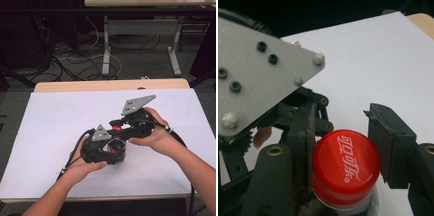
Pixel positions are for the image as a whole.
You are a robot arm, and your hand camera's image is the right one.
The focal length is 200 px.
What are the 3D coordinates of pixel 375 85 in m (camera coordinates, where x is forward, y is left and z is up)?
(0.378, -0.094, 0.044)

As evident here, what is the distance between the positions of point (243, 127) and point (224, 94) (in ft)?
0.039

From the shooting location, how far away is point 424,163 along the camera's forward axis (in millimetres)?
78

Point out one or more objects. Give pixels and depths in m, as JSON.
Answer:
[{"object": "red cap", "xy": [346, 164], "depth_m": 0.094}]

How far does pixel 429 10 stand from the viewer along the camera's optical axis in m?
1.419

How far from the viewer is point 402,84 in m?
0.379

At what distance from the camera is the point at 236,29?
6.6 cm

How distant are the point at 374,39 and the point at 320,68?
0.432 metres

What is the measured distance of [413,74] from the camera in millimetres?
396

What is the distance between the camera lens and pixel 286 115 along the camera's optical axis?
13.4 cm

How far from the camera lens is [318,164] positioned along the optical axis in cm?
9.4

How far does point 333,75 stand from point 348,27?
18.2 cm

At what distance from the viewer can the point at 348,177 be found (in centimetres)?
9.1

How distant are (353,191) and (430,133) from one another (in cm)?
27.2

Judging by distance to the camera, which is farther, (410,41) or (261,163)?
(410,41)

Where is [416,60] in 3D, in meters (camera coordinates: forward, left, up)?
(0.420, -0.194, 0.102)

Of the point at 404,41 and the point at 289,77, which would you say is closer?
the point at 289,77

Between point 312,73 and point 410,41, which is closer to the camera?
point 312,73
